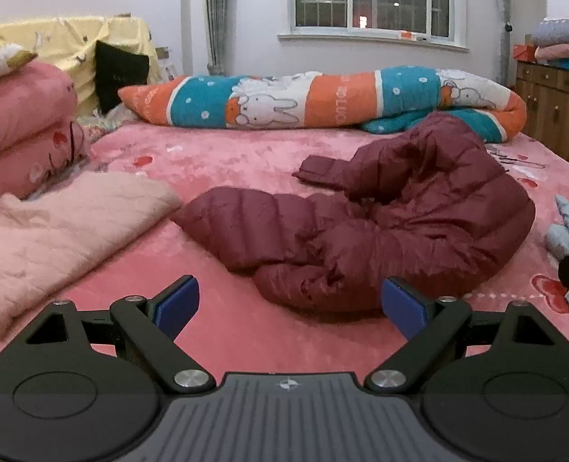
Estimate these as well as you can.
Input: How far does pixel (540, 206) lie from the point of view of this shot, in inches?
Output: 17.5 inches.
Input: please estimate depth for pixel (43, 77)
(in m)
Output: 0.554 metres.
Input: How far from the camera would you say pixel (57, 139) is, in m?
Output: 0.617 metres.
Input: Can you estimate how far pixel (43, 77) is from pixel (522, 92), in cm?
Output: 252.0 centimetres.
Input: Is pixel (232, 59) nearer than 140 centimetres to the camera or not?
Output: No.
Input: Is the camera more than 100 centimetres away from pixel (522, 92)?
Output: Yes.
